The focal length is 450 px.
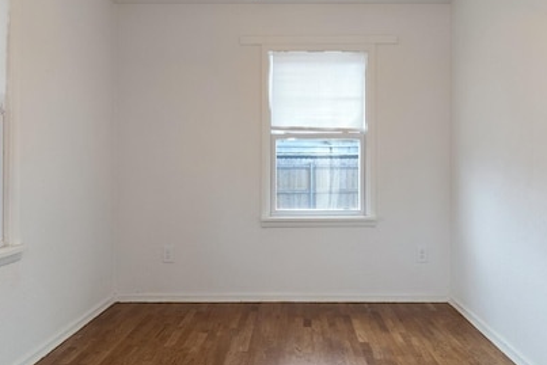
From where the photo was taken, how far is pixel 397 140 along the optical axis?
3791mm

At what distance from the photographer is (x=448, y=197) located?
3806mm

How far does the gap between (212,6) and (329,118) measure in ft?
4.48

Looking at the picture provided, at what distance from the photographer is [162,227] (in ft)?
12.6

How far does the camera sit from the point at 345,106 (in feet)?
12.6

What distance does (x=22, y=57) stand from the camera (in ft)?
8.18

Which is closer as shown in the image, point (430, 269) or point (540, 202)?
point (540, 202)

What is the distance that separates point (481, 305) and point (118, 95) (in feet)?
10.7

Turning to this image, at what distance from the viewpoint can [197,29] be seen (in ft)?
12.3

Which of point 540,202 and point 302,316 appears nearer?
point 540,202

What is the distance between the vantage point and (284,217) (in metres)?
3.82

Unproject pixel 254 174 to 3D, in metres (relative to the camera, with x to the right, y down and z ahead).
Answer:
(-0.16, -0.07, 3.80)

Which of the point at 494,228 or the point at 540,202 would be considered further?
the point at 494,228

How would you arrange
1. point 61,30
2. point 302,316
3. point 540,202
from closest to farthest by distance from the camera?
point 540,202
point 61,30
point 302,316

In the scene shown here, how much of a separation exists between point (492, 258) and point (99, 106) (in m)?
3.05

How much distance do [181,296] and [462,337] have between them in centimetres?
218

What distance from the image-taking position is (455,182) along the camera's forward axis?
3.68 metres

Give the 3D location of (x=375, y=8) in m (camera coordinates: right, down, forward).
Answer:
(0.85, -1.45, 3.72)

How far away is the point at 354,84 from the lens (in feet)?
12.5

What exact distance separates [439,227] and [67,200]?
2.89 m

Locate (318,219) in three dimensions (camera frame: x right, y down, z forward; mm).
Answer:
(375, 304, 3808)

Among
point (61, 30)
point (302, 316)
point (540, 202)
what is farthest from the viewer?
point (302, 316)

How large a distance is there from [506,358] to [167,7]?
11.7 feet
